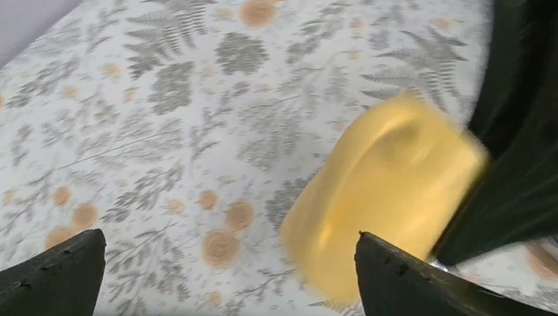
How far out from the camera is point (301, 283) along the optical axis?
1.434ft

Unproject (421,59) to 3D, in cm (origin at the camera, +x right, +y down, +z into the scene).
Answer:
(15.9, -11.0, 50.9)

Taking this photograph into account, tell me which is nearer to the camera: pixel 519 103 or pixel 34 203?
pixel 519 103

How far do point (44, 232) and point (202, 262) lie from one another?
0.19 m

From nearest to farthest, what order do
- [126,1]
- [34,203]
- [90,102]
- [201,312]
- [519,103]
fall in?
[519,103] < [201,312] < [34,203] < [90,102] < [126,1]

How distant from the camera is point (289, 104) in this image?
1.630 ft

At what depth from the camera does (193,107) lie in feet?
1.64

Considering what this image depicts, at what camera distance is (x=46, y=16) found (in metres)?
0.54

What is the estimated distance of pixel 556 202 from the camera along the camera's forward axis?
0.654 feet

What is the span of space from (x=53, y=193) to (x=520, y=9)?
472 millimetres

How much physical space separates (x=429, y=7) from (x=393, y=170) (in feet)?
1.29

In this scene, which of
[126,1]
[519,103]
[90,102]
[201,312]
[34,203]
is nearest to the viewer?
[519,103]

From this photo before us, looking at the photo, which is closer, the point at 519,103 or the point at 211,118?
the point at 519,103

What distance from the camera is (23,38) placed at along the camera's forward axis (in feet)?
1.74

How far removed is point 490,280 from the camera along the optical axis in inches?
17.10

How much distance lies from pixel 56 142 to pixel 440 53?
45.8cm

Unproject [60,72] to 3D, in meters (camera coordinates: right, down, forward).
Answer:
(-0.275, -0.108, 0.519)

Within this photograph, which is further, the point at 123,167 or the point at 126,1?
the point at 126,1

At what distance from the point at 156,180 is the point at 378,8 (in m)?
0.33

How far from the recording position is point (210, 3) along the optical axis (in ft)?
1.78

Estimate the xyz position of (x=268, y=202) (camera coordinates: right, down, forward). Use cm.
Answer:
(-1.3, 4.8, 46.3)

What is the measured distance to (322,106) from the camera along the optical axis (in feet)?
1.62

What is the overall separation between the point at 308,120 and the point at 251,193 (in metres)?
0.10
